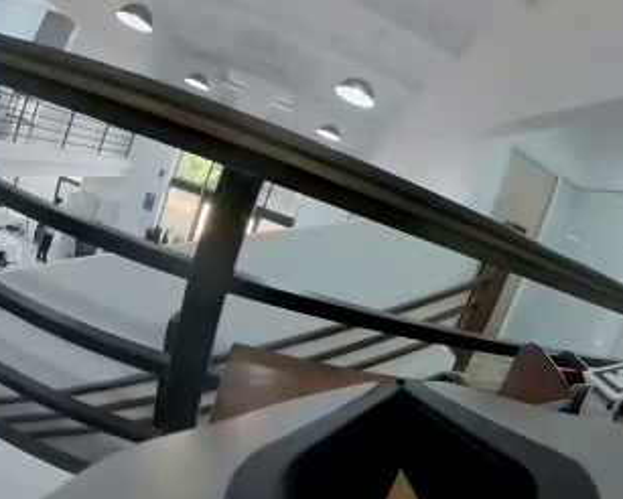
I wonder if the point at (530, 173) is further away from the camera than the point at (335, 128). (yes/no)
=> no
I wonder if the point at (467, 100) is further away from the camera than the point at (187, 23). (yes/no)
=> no
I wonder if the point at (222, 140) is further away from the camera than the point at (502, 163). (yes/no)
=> no
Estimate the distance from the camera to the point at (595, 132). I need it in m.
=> It's 2.57 meters away.
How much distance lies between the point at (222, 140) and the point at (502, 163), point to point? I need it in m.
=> Best guess: 3.71 meters.
